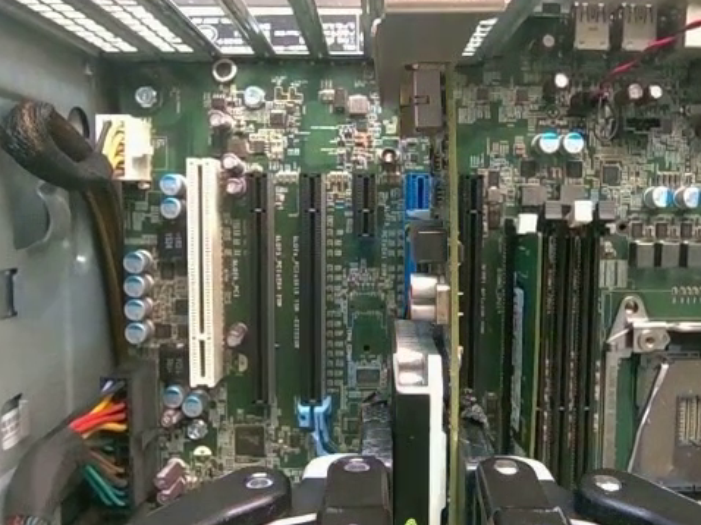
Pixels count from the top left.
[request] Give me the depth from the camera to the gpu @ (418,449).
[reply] approximately 4.8 inches
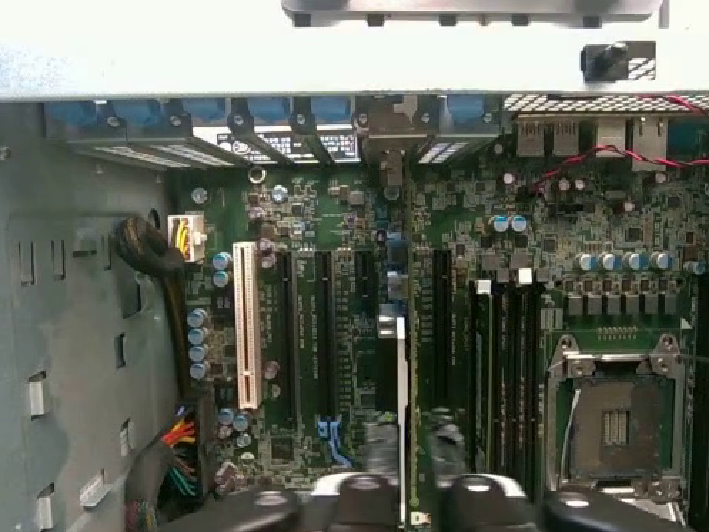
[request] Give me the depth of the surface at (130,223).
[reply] approximately 9.5 inches
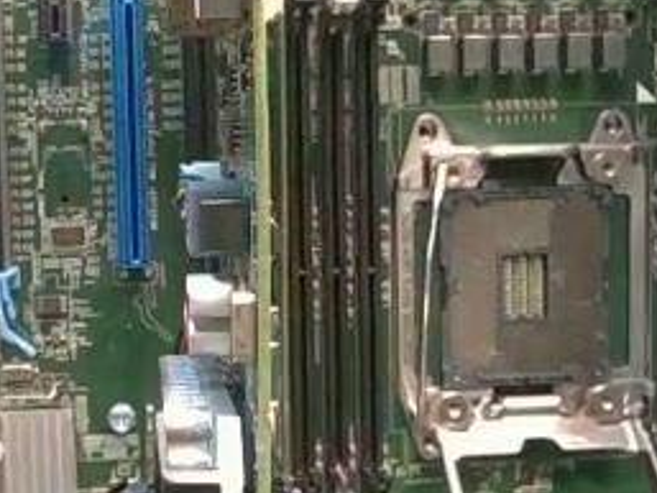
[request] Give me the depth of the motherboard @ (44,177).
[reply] approximately 11.2 inches
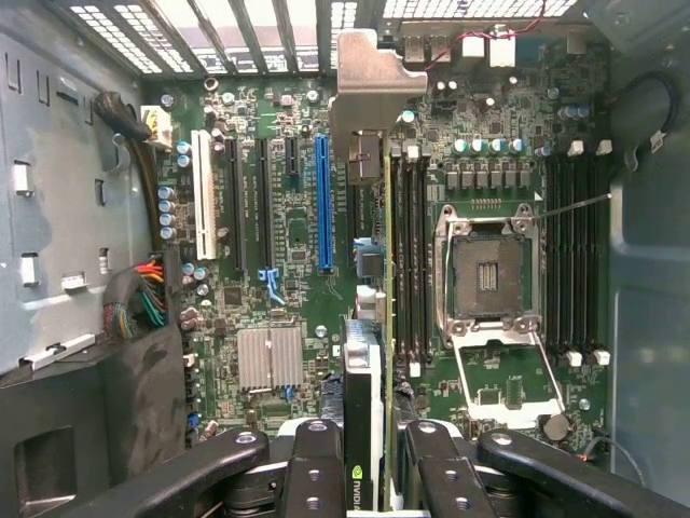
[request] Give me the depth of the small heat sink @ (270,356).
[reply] approximately 11.8 inches
